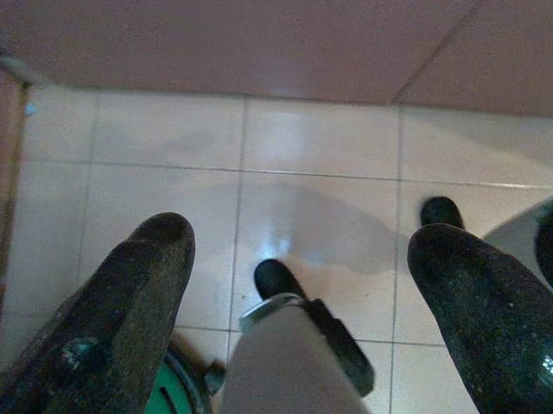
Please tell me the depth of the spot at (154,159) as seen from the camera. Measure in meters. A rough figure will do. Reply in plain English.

It's roughly 0.65 metres from the lens.

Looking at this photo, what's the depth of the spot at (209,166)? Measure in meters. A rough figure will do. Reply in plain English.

0.65 metres from the camera.

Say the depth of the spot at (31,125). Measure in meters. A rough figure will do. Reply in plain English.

Somewhere near 0.66 metres.

